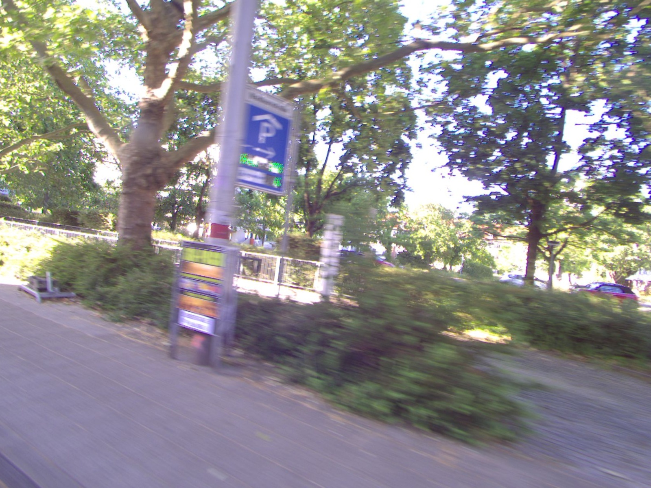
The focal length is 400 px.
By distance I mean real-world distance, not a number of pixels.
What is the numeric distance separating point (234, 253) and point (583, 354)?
23.5 feet

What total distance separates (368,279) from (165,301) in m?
3.18

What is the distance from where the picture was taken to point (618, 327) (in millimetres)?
7602

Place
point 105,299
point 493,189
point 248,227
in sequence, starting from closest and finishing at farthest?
1. point 105,299
2. point 493,189
3. point 248,227

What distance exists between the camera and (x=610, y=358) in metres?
7.54

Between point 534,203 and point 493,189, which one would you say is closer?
point 534,203

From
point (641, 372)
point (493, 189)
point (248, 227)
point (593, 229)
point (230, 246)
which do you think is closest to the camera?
point (230, 246)

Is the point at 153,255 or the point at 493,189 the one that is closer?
the point at 153,255

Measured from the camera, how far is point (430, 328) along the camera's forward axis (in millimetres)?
3786

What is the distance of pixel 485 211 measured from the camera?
56.1 ft

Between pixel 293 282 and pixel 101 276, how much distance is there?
23.9ft

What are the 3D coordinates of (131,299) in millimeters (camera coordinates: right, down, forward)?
(-2886, 796, 5894)

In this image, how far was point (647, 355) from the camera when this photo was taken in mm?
7459

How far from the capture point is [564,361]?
754 centimetres

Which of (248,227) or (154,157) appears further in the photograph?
(248,227)

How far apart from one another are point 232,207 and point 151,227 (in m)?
3.98

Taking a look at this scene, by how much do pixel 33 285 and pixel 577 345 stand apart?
9.96 meters

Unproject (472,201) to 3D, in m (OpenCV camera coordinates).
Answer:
(5.27, -1.45, 14.60)

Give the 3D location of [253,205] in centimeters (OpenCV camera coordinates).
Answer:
(-818, -417, 4531)

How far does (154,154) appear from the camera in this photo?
7414mm

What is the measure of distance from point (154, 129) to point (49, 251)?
308 centimetres

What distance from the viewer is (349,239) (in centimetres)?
370

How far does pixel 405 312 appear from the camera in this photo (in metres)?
3.90
